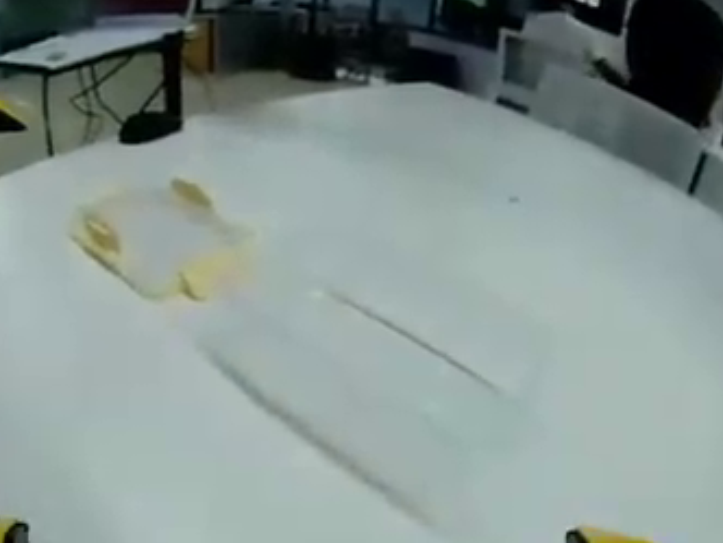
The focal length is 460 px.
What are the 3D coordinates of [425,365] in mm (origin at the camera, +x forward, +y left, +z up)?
(295, -43, -60)

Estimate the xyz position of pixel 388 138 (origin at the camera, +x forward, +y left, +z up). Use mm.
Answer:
(693, -46, 205)

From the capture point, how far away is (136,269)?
0.333m

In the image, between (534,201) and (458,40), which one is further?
(458,40)

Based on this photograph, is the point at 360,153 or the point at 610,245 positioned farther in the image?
the point at 360,153

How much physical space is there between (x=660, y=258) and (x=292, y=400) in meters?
0.521

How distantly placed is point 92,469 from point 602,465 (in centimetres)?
29.7

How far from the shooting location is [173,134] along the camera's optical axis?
0.621 metres

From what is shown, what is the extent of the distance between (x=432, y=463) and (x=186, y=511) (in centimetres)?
13.1

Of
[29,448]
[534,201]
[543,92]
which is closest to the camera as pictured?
[29,448]

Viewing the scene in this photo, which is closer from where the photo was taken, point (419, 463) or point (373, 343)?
point (419, 463)

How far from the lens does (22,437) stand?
0.195 m

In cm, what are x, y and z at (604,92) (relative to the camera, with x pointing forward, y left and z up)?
(99.0, -62.3, 46.0)

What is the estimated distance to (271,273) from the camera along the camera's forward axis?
35.4cm

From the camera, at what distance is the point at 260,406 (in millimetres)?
247

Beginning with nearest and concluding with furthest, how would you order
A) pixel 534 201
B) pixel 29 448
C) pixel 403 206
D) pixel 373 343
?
pixel 29 448
pixel 373 343
pixel 403 206
pixel 534 201

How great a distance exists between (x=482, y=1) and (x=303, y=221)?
4310mm

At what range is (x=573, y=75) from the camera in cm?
102.4

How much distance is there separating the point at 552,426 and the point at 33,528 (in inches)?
11.90

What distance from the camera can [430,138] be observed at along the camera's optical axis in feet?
2.393

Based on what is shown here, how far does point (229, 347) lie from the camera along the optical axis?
0.281m

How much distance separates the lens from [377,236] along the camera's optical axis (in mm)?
425

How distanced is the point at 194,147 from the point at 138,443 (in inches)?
18.17
